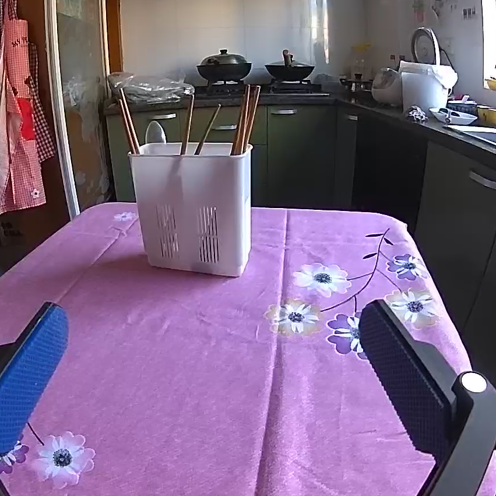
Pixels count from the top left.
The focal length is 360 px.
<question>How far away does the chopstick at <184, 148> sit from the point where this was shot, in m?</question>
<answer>approximately 0.415 metres</answer>
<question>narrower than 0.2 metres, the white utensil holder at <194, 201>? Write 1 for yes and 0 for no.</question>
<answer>1</answer>
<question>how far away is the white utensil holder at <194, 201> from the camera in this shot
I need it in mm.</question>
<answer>approximately 423 millimetres</answer>
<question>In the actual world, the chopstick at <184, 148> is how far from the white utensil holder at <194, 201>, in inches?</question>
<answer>approximately 2.5 inches</answer>
